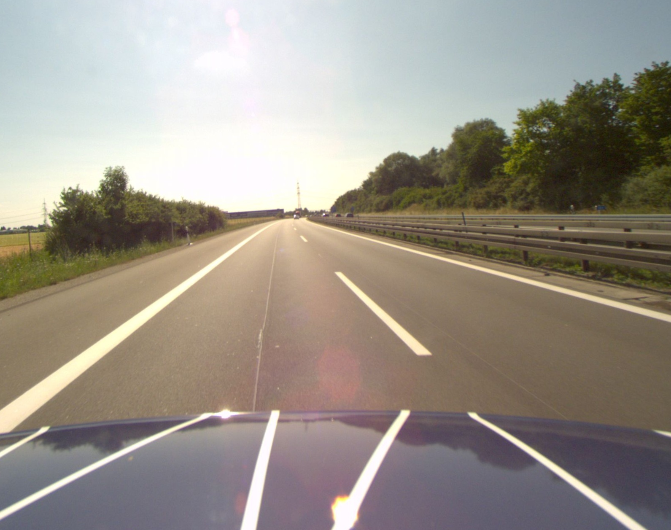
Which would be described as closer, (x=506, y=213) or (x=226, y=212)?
(x=506, y=213)

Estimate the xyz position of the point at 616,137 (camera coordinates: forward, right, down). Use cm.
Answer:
(3353, 2179, -1035)

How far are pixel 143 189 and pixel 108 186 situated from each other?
4.28 m

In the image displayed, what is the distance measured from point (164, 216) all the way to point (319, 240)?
33.8 ft

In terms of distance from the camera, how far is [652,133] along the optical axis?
2879 centimetres

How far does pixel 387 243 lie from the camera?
21388 mm

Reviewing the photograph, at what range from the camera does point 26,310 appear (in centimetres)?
670

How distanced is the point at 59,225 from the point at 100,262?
11.9 ft

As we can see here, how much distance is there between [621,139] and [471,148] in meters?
24.6

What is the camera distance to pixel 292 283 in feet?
30.4

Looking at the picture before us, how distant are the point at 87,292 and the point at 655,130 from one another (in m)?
34.2

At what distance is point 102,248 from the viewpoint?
55.8 feet

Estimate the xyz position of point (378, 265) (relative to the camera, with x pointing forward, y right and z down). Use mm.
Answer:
(12674, 1218, -36)

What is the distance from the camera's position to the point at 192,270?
38.3ft

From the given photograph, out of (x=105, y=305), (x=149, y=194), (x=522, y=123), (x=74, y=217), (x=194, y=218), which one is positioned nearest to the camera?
(x=105, y=305)

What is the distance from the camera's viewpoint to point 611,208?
3130cm

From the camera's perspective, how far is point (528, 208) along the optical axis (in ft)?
137

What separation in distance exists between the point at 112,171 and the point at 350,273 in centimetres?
1579

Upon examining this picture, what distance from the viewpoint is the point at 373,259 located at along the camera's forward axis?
14093mm

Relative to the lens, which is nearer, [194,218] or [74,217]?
[74,217]

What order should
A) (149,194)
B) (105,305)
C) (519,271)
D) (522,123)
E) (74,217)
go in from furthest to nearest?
(522,123), (149,194), (74,217), (519,271), (105,305)

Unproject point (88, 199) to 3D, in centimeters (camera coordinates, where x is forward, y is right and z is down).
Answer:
(1527, -1102, -283)
